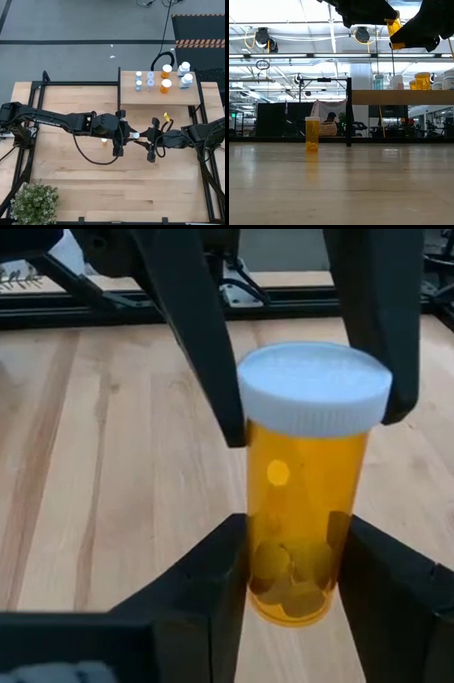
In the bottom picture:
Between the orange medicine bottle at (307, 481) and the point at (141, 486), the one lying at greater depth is the point at (141, 486).
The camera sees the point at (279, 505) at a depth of 8 centimetres.
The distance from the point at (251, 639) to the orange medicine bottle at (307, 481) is 23 centimetres.
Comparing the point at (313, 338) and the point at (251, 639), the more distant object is the point at (313, 338).
